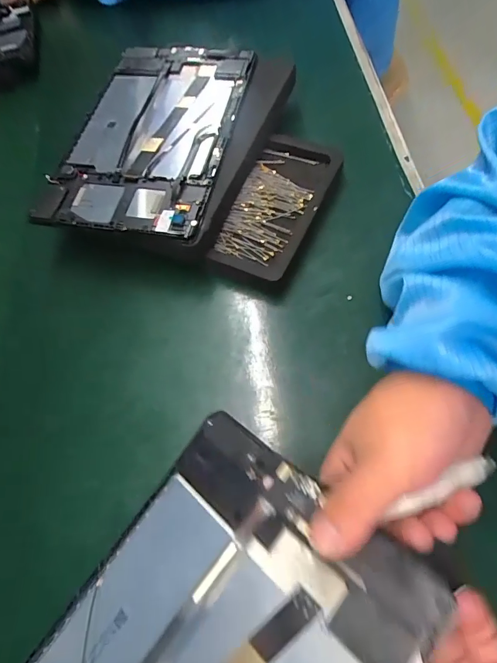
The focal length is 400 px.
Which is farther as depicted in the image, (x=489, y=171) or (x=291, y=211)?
(x=291, y=211)

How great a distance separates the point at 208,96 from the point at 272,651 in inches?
16.83

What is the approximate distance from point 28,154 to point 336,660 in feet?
2.113

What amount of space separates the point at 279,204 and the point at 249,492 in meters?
0.248

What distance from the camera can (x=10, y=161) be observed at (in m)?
0.557

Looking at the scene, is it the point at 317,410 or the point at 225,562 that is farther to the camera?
the point at 317,410

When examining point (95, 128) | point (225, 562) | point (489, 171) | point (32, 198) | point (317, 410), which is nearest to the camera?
point (225, 562)

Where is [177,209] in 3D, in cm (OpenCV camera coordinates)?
(-5.8, -9.9, 32.2)

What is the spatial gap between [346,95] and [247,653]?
0.517 meters

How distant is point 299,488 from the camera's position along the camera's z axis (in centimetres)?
20.5

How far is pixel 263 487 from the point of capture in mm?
214

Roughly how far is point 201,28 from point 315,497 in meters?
0.665

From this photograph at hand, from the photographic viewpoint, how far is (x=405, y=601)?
169 millimetres

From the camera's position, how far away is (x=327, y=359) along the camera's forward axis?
0.998ft

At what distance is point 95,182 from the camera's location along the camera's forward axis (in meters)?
0.350

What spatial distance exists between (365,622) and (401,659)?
17 millimetres

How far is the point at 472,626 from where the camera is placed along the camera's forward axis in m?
0.184

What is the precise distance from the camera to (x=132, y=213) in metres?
0.334

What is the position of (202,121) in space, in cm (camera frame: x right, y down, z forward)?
(-4.3, -19.4, 36.7)

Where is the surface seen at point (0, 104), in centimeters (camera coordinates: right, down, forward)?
(-33.0, -30.2, 52.9)

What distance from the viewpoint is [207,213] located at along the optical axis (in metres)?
0.320

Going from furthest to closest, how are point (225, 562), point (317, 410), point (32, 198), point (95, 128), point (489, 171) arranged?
point (32, 198) > point (95, 128) > point (317, 410) > point (489, 171) > point (225, 562)

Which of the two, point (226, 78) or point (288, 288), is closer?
point (288, 288)
